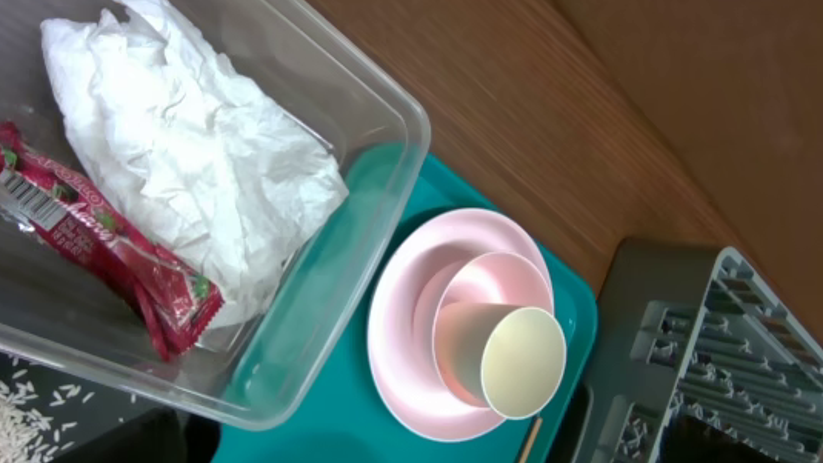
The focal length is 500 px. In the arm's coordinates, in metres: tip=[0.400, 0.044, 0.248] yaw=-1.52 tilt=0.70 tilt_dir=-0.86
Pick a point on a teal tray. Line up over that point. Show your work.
Teal tray: pixel (342, 454)
Where the gripper would land: (206, 299)
Gap right in the picture ≈ 0.099 m
Gap up in the picture ≈ -0.127 m
Picture right, in the arm's axes = (cos(yaw), sin(yaw)) = (cos(-1.52), sin(-1.52)) = (0.051, -0.999)
Picture up, in the arm's axes = (-sin(yaw), cos(yaw)) = (0.999, 0.051)
Move = gap right × picture right + gap up × picture up = 0.099 × (0.051, -0.999) + (-0.127) × (0.999, 0.051) = (-0.122, -0.105) m
New position = tip + move = (0.400, 0.044) + (-0.122, -0.105) = (0.278, -0.061) m
Distance to move = √((-0.122)² + (-0.105)²) = 0.161 m
Lined up before moving (within 0.02 m)? 0.161 ≥ 0.02, so no
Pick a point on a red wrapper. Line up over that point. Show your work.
Red wrapper: pixel (174, 297)
Where the gripper would land: (206, 299)
Gap right in the picture ≈ -0.017 m
Gap up in the picture ≈ 0.003 m
Picture right, in the arm's axes = (cos(yaw), sin(yaw)) = (cos(-1.52), sin(-1.52)) = (0.051, -0.999)
Picture up, in the arm's axes = (-sin(yaw), cos(yaw)) = (0.999, 0.051)
Move = gap right × picture right + gap up × picture up = -0.017 × (0.051, -0.999) + 0.003 × (0.999, 0.051) = (0.002, 0.017) m
New position = tip + move = (0.400, 0.044) + (0.002, 0.017) = (0.402, 0.061) m
Distance to move = √(0.002² + 0.017²) = 0.017 m
Lined up before moving (within 0.02 m)? 0.017 < 0.02, so yes
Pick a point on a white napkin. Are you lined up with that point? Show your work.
White napkin: pixel (202, 162)
Where the gripper would land: (206, 299)
Gap right in the picture ≈ -0.001 m
Gap up in the picture ≈ 0.074 m
Picture right, in the arm's axes = (cos(yaw), sin(yaw)) = (cos(-1.52), sin(-1.52)) = (0.051, -0.999)
Picture up, in the arm's axes = (-sin(yaw), cos(yaw)) = (0.999, 0.051)
Move = gap right × picture right + gap up × picture up = -0.001 × (0.051, -0.999) + 0.074 × (0.999, 0.051) = (0.074, 0.005) m
New position = tip + move = (0.400, 0.044) + (0.074, 0.005) = (0.474, 0.049) m
Distance to move = √(0.074² + 0.005²) = 0.074 m
Lined up (within 0.02 m)? 0.074 ≥ 0.02, so no
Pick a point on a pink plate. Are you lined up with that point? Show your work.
Pink plate: pixel (469, 233)
Where the gripper would land: (206, 299)
Gap right in the picture ≈ 0.205 m
Gap up in the picture ≈ 0.038 m
Picture right, in the arm's axes = (cos(yaw), sin(yaw)) = (cos(-1.52), sin(-1.52)) = (0.051, -0.999)
Picture up, in the arm's axes = (-sin(yaw), cos(yaw)) = (0.999, 0.051)
Move = gap right × picture right + gap up × picture up = 0.205 × (0.051, -0.999) + 0.038 × (0.999, 0.051) = (0.048, -0.203) m
New position = tip + move = (0.400, 0.044) + (0.048, -0.203) = (0.448, -0.159) m
Distance to move = √(0.048² + (-0.203)²) = 0.209 m
Lined up (within 0.02 m)? 0.209 ≥ 0.02, so no
